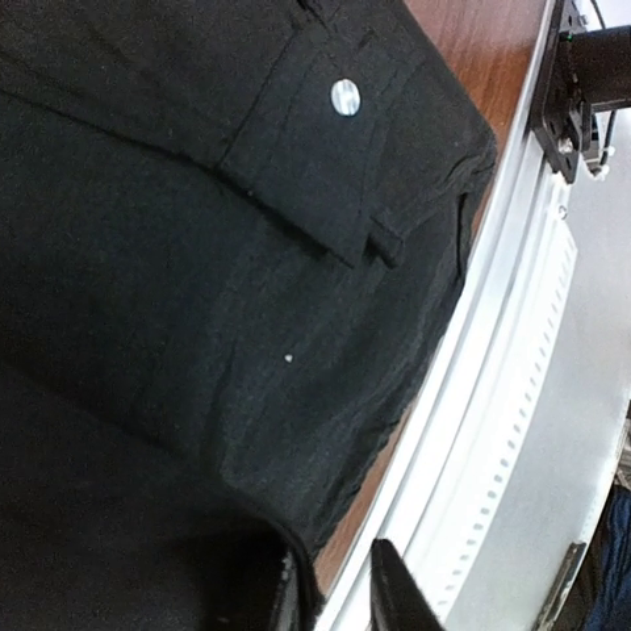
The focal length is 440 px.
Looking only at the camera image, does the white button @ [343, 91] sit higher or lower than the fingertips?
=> higher
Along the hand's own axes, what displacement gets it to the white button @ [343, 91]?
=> right: 0.2 centimetres, then up: 10.3 centimetres, then forward: 8.5 centimetres
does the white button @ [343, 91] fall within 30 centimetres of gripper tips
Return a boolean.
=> true
